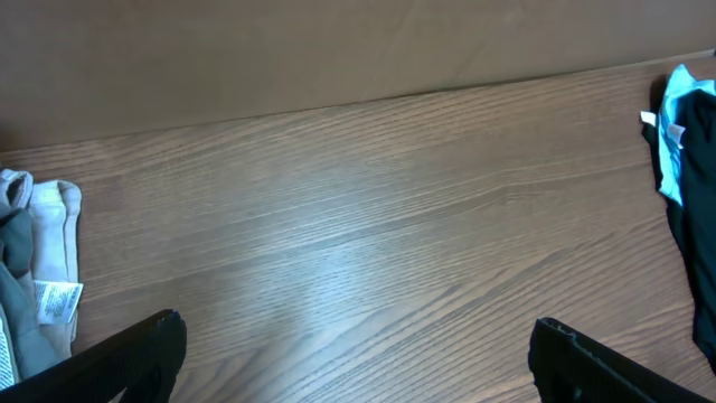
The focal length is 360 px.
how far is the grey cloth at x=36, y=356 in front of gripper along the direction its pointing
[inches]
4.5
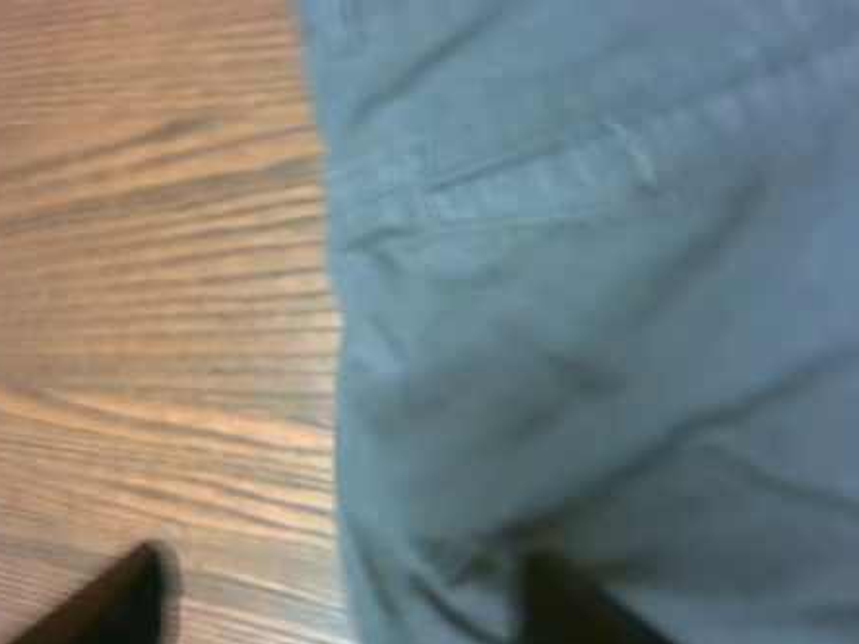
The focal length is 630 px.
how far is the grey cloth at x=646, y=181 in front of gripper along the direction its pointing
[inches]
5.5
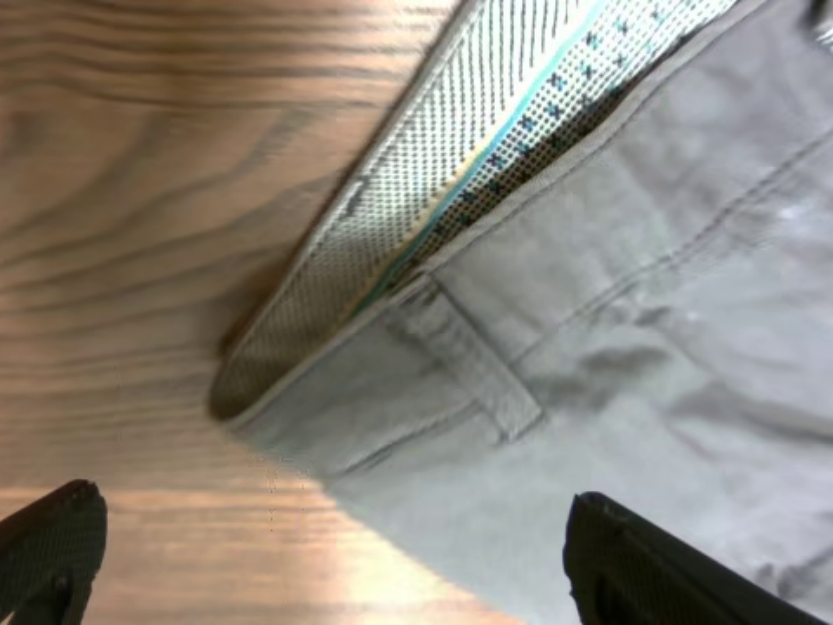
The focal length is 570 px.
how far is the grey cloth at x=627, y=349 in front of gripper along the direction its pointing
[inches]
2.8
